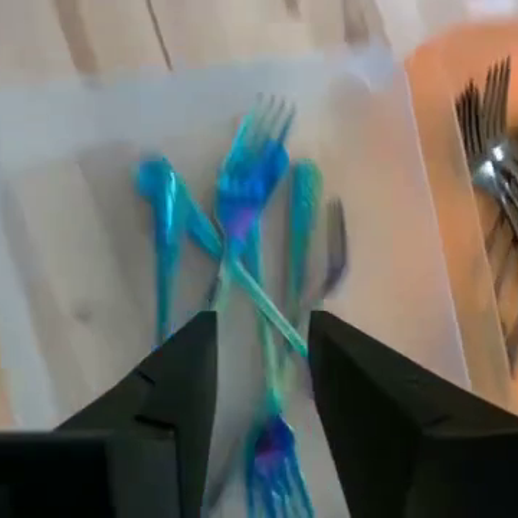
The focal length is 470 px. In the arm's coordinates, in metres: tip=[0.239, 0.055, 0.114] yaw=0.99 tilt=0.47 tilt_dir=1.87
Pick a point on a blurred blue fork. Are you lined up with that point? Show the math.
Blurred blue fork: pixel (269, 430)
Where the gripper would land: (169, 292)
Error right in the picture ≈ 0.050 m
Error up in the picture ≈ -0.071 m
Picture right, in the arm's axes = (cos(yaw), sin(yaw)) = (cos(0.99), sin(0.99)) = (0.549, 0.836)
Picture up, in the arm's axes = (-sin(yaw), cos(yaw)) = (-0.836, 0.549)
Move = error right × picture right + error up × picture up = 0.050 × (0.549, 0.836) + (-0.071) × (-0.836, 0.549) = (0.087, 0.003) m
New position = tip + move = (0.239, 0.055) + (0.087, 0.003) = (0.326, 0.058) m
Length of the move = √(0.087² + 0.003²) = 0.087 m
Lined up (within 0.02 m)? 0.087 ≥ 0.02, so no
